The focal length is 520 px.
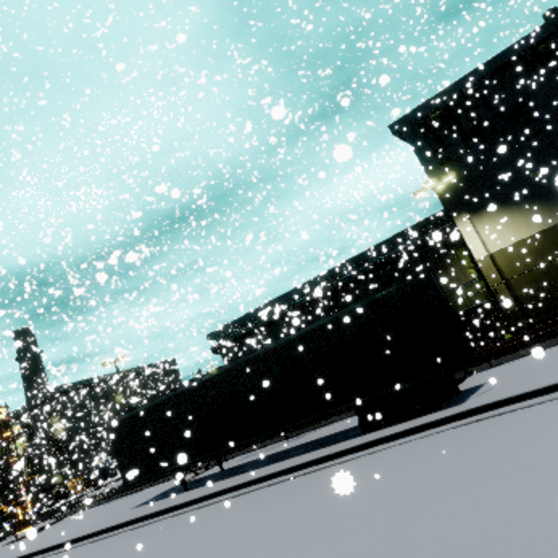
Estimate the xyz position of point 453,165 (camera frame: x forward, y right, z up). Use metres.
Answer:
(34.02, 11.47, 7.66)

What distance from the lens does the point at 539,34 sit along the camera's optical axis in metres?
30.0

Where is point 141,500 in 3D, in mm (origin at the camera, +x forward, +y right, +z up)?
(24623, -6442, -10097)

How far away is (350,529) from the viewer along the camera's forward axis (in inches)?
345

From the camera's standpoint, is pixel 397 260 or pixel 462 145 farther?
pixel 397 260

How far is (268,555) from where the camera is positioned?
30.1 feet

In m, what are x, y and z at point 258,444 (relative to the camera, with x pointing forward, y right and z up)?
(28.26, -1.15, -8.60)

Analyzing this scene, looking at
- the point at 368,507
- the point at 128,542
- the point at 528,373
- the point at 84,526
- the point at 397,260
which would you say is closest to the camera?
the point at 368,507

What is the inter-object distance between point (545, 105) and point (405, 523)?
30.5m

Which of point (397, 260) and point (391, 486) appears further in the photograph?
point (397, 260)

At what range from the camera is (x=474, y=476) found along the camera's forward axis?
883 cm

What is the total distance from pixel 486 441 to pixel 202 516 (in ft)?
28.5

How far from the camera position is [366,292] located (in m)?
39.5

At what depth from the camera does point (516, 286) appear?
32533 millimetres

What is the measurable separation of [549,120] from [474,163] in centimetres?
477

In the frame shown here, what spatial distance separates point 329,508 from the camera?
10.6m

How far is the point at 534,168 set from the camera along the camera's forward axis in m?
31.6

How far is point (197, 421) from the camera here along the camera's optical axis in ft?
66.4

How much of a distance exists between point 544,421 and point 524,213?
24710mm

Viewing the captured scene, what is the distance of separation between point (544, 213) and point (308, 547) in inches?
1130

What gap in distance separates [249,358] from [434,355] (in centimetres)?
661

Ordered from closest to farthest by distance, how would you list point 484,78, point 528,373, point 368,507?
point 368,507, point 528,373, point 484,78

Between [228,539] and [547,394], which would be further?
[547,394]
